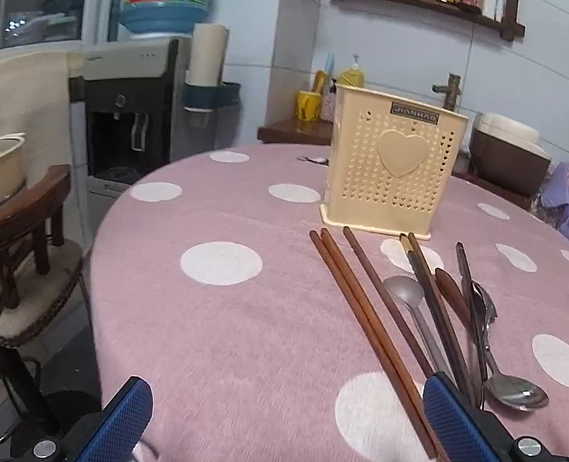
- If you measured straight from point (236, 76) to point (319, 33) with a ruler, what would you get?
Options: 201.2 cm | 97.3 cm | 22.8 cm | 47.1 cm
- 47.1 cm
- If you measured straight from point (329, 106) to point (293, 187) with a ruler, what would you get?
Options: 78.2 cm | 16.5 cm | 170.2 cm | 35.9 cm
- 78.2 cm
- If you measured straight from point (125, 220) to point (302, 64) with a ruler, what would you get?
Options: 23.5 cm | 49.2 cm | 103.0 cm | 215.7 cm
- 103.0 cm
- What's farther from the viewpoint: point (293, 187) or point (329, 106)?
Options: point (293, 187) | point (329, 106)
- point (329, 106)
